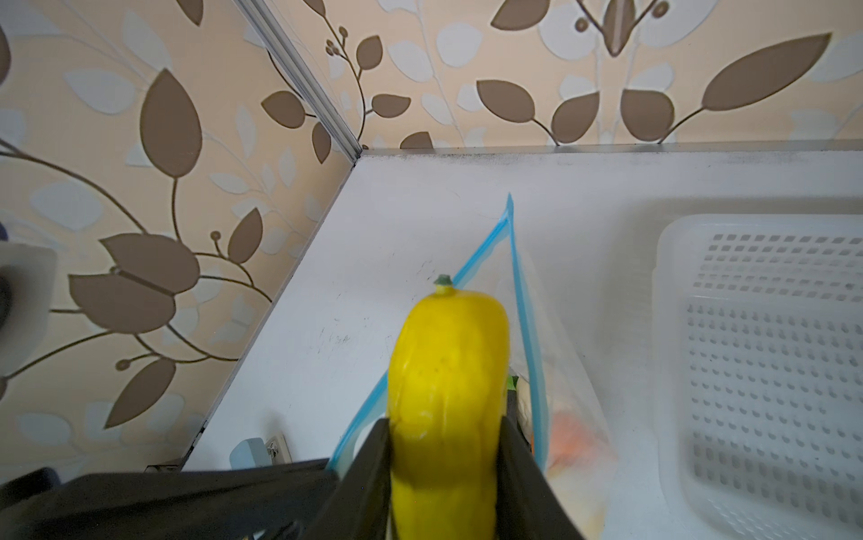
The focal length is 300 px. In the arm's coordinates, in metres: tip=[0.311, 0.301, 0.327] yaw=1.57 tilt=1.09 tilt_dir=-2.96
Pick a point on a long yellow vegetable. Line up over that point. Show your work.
Long yellow vegetable: at (448, 356)
Spot straight below the gripper: (439, 434)
Gap right in the image: about 0.011 m
Gap up in the image: about 0.014 m
Image right, in the arm's axes = (cos(yaw), sin(yaw)) = (cos(1.57), sin(1.57)) = (0.001, 1.000)
Image up, in the arm's axes = (-sin(yaw), cos(yaw)) = (-1.000, 0.001)
Move = gap right * image right + gap up * image up = 0.011 * (0.001, 1.000) + 0.014 * (-1.000, 0.001) = (-0.014, 0.011) m
Goal = tip + move = (0.311, 0.301) + (-0.014, 0.011) = (0.297, 0.312) m
Length of the move = sqrt((-0.014)^2 + 0.011^2) = 0.018 m
Lined up already (within 0.02 m)? 0.018 < 0.02, so yes
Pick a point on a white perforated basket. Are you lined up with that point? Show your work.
White perforated basket: at (747, 350)
Spot straight below the gripper: (439, 434)
Gap right in the image: about 0.238 m
Gap up in the image: about 0.091 m
Image right, in the arm's axes = (cos(yaw), sin(yaw)) = (cos(1.57), sin(1.57)) = (0.001, 1.000)
Image up, in the arm's axes = (-sin(yaw), cos(yaw)) = (-1.000, 0.001)
Move = gap right * image right + gap up * image up = 0.238 * (0.001, 1.000) + 0.091 * (-1.000, 0.001) = (-0.091, 0.238) m
Goal = tip + move = (0.311, 0.301) + (-0.091, 0.238) = (0.220, 0.539) m
Length of the move = sqrt((-0.091)^2 + 0.238^2) = 0.255 m
Lined up (within 0.02 m)? 0.255 >= 0.02, so no
